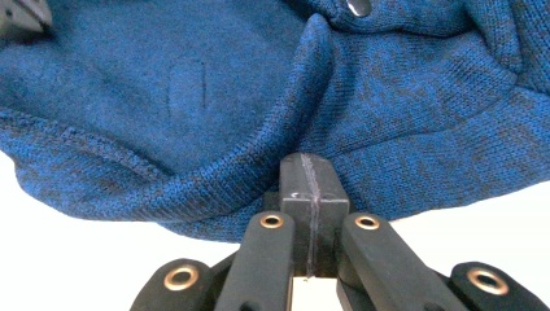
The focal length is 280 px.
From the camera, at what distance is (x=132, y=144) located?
114mm

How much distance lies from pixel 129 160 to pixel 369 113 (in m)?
0.094

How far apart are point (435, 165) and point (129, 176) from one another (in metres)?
0.111

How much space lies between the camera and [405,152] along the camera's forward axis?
0.100 metres

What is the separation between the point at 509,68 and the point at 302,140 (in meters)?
0.080

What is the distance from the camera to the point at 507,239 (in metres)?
0.106

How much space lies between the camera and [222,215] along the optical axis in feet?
0.317

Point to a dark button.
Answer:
[359,7]

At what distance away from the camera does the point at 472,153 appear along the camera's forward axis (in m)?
0.096

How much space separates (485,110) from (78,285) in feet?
0.550

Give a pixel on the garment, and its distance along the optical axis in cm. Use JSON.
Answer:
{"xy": [193, 96], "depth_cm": 12.5}

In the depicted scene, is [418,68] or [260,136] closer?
[260,136]

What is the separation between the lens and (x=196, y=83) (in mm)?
129

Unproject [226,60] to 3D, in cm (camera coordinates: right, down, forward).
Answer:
(-2.3, -4.6, 13.6)

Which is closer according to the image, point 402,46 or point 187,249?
point 187,249

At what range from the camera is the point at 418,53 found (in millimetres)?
124

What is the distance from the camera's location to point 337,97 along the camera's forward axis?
11.3 centimetres

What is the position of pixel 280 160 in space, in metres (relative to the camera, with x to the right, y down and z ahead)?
(0.002, 0.002, 0.098)
